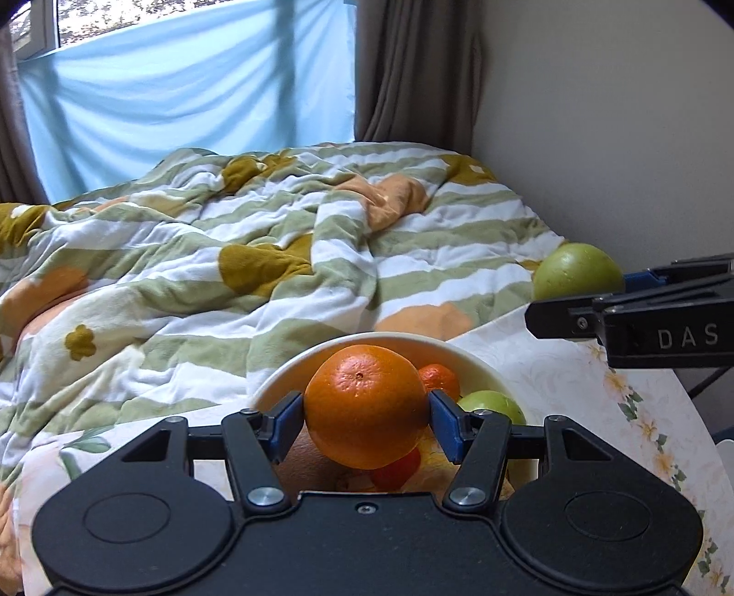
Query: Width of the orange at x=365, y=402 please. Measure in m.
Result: 0.050 m
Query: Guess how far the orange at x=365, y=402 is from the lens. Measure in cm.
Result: 12.7 cm
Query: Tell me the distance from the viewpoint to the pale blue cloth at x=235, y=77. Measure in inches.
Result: 36.4 in
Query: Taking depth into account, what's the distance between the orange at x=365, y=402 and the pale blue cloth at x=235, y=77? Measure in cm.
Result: 128.7 cm
